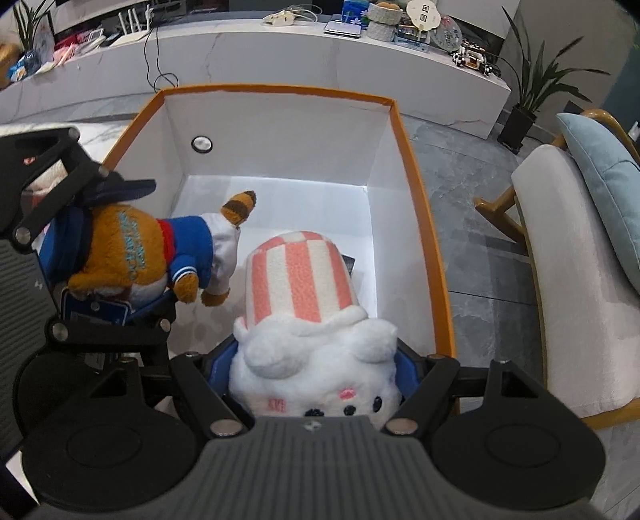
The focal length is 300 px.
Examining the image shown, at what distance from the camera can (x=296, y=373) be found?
10.0 cm

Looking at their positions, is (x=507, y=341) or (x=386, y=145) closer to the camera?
(x=386, y=145)

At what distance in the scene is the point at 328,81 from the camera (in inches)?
40.52

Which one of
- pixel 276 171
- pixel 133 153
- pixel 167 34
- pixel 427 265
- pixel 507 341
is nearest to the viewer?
pixel 427 265

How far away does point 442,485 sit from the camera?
0.04 m

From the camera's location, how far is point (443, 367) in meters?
0.08

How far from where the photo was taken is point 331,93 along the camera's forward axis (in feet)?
0.71

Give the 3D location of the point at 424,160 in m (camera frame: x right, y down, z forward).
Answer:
(0.384, -0.387, 0.965)

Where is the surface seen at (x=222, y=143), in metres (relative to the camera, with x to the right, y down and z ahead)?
(-0.092, -0.124, 0.266)

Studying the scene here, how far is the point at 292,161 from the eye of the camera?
286mm

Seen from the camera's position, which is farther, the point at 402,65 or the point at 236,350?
the point at 402,65

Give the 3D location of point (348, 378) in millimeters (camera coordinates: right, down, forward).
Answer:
(11, 39, 101)

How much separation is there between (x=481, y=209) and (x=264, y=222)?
0.70m

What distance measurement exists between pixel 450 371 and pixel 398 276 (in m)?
0.12

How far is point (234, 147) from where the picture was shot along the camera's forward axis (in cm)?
27.1

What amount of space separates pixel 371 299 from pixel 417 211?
0.10 meters

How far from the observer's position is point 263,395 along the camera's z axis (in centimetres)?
9.9

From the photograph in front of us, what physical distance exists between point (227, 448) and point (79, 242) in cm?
12.5

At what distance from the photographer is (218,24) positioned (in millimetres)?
921

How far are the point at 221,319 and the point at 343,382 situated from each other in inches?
6.32

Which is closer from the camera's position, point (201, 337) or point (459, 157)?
point (201, 337)

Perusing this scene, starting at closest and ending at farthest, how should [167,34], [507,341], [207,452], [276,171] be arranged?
[207,452] → [276,171] → [507,341] → [167,34]

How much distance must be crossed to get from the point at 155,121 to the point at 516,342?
870 millimetres
